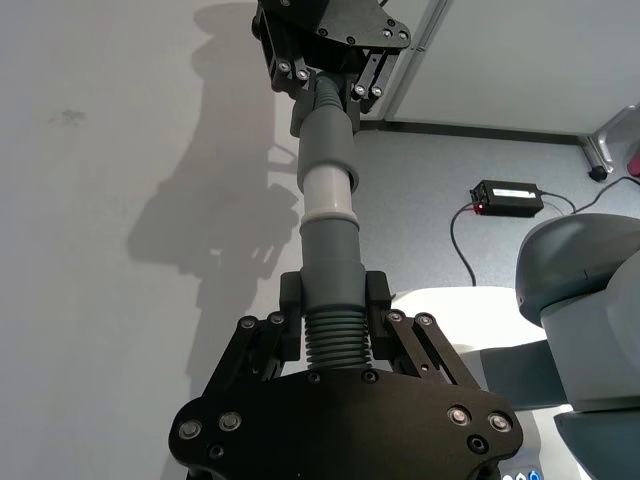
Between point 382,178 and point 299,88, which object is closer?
point 299,88

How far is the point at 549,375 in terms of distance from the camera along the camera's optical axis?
0.66m

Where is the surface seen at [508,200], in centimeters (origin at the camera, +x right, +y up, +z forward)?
(91.2, 19.7, 188.6)

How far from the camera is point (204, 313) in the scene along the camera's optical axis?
0.27 m

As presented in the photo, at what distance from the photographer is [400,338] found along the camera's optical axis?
5.80 inches

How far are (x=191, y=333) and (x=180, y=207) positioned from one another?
4.05 inches

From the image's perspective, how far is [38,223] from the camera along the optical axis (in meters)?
0.27

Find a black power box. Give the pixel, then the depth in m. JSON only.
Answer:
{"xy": [509, 193], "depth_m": 1.922}

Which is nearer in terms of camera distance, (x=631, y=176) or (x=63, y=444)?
(x=63, y=444)

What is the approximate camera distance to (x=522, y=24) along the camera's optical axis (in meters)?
1.45

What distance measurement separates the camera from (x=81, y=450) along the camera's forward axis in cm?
20.7

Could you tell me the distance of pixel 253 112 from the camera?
39.1 cm

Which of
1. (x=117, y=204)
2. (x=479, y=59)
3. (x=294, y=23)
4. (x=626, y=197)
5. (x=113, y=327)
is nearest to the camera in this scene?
(x=294, y=23)

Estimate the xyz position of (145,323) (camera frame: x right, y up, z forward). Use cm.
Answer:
(-11.3, -5.3, 25.5)

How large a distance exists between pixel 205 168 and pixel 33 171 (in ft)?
0.41

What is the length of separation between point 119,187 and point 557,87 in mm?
2066

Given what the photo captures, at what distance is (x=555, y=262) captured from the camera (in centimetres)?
48.9

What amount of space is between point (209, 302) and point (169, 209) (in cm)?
8.3
